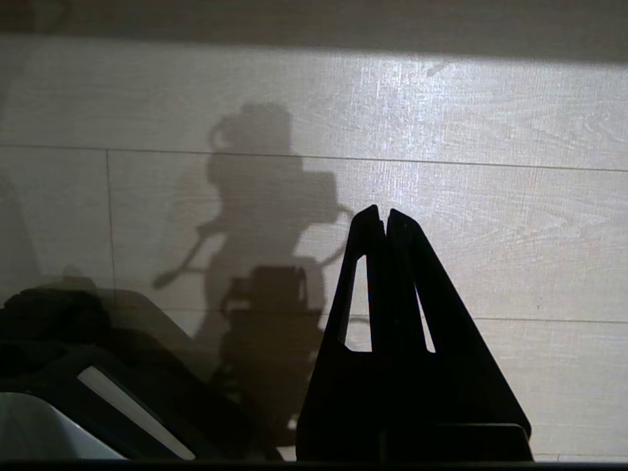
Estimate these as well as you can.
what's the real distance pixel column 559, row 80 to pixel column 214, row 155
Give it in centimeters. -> Looks like 41.1 cm.
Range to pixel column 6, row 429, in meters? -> 0.306 m from the camera.
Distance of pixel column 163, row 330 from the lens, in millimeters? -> 555 mm, roughly.
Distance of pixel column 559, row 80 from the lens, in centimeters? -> 46.1 cm.
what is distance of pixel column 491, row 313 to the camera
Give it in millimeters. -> Close to 518 mm.
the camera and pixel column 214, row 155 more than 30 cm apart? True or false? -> true
